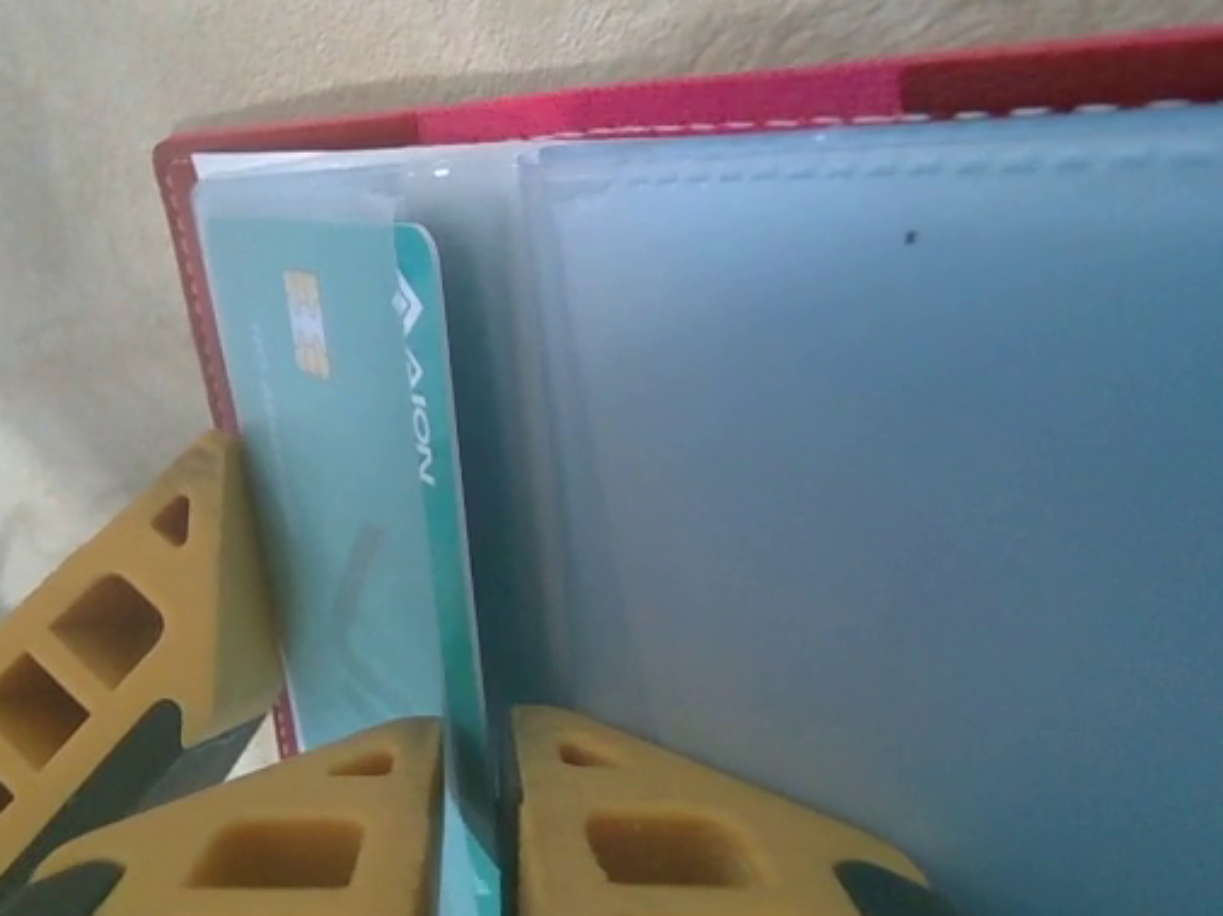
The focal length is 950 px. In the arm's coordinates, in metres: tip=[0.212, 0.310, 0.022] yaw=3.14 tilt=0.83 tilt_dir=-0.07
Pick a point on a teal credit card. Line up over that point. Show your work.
Teal credit card: at (329, 308)
Going straight down, the gripper lands at: (479, 753)
Error right in the image ≈ -0.023 m
Error up in the image ≈ 0.040 m
Image right, in the arm's axes = (cos(yaw), sin(yaw)) = (cos(3.14), sin(3.14)) = (-1.000, 0.002)
Image up, in the arm's axes = (-sin(yaw), cos(yaw)) = (-0.002, -1.000)
Move = error right * image right + error up * image up = -0.023 * (-1.000, 0.002) + 0.040 * (-0.002, -1.000) = (0.023, -0.040) m
Goal = tip + move = (0.212, 0.310) + (0.023, -0.040) = (0.235, 0.270) m
Length of the move = sqrt(0.023^2 + (-0.040)^2) = 0.046 m
Lined up already (within 0.02 m)? 0.046 >= 0.02, so no
